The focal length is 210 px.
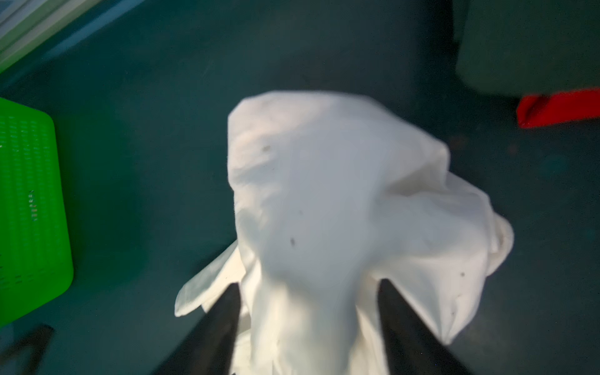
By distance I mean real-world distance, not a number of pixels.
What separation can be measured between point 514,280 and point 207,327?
24.0 cm

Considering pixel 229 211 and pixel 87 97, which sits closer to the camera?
pixel 229 211

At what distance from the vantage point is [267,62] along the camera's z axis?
25.1cm

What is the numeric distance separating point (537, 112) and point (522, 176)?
4.9 centimetres

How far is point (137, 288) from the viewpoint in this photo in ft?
1.028

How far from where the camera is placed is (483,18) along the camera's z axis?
0.127 m

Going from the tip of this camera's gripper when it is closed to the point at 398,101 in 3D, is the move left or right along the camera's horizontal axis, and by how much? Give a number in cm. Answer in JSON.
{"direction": "right", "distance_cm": 9.7}

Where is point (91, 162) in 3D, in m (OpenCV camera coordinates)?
(-0.349, -0.023, 0.349)

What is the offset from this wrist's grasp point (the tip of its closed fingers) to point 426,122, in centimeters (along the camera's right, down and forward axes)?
(12.0, -9.8, 10.5)

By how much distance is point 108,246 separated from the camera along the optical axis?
1.094 feet

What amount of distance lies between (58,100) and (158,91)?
24.5 cm

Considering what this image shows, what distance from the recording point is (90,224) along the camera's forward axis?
348 mm

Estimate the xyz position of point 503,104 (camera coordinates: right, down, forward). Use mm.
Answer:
(175, -58, 181)

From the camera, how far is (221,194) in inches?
10.56

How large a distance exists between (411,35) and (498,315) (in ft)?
0.819

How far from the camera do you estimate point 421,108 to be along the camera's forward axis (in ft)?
0.657

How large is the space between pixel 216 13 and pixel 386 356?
0.360 meters

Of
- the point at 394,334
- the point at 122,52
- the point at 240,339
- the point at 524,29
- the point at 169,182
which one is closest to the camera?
the point at 394,334

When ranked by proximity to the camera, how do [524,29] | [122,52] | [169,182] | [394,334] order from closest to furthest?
[394,334] < [524,29] < [169,182] < [122,52]

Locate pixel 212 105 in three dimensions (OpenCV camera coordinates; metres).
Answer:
(-0.115, -0.087, 0.275)

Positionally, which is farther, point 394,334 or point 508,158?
point 508,158

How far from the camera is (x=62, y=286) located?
354 mm

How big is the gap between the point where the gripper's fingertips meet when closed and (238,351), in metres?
0.203

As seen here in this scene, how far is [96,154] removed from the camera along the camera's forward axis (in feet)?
1.133

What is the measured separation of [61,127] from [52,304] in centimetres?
29.9

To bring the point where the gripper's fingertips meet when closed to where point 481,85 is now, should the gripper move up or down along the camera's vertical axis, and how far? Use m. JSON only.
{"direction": "up", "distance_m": 0.106}

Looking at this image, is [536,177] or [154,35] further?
[154,35]
